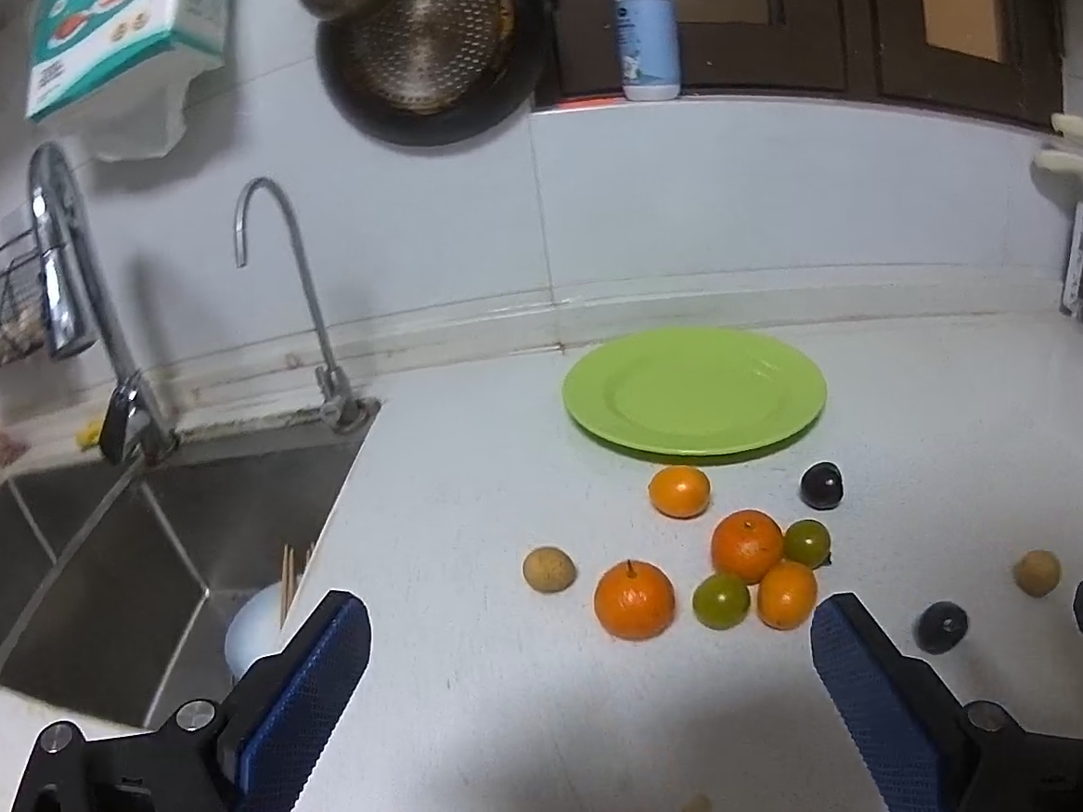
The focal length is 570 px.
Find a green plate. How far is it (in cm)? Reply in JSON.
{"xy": [691, 393], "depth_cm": 47.2}
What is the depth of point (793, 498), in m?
0.35
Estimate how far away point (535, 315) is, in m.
0.58
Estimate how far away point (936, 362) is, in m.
0.49
